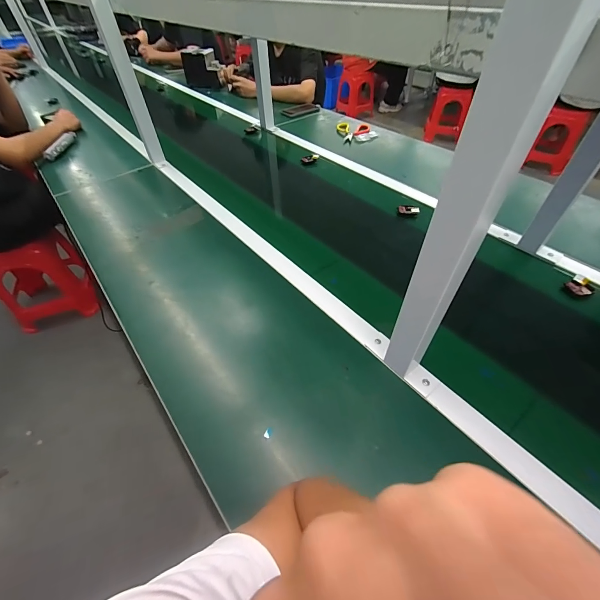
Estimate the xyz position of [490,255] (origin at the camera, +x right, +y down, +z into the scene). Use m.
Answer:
(0.405, -0.095, 0.641)

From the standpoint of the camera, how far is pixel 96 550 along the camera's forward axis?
3.480ft

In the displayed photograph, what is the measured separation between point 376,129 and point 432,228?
3.242ft

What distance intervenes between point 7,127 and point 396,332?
1580 mm

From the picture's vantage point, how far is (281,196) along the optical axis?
4.243 ft

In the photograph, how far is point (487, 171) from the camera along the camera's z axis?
0.23 metres

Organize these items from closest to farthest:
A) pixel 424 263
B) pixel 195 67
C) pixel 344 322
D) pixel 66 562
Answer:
1. pixel 424 263
2. pixel 344 322
3. pixel 66 562
4. pixel 195 67

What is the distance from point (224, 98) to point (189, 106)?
0.20m

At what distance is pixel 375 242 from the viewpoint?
66.6 cm

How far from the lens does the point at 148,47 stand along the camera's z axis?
1.93 m

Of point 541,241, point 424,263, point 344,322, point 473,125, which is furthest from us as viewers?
point 541,241

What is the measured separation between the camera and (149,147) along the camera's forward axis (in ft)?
3.05

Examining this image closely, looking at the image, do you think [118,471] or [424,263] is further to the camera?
[118,471]

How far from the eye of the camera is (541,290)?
0.59 m

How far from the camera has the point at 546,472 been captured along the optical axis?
0.37 m

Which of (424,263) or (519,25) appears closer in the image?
(519,25)

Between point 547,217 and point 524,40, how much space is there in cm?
54.8

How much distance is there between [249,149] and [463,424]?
67.70 inches

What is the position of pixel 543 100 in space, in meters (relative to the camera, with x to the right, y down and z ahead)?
(0.158, -0.129, 0.196)

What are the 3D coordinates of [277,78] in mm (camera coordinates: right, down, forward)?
(-107, -1060, 1448)

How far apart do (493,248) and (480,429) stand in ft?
1.34

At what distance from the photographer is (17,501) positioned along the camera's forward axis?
1015 millimetres

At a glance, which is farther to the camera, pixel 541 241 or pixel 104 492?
pixel 104 492
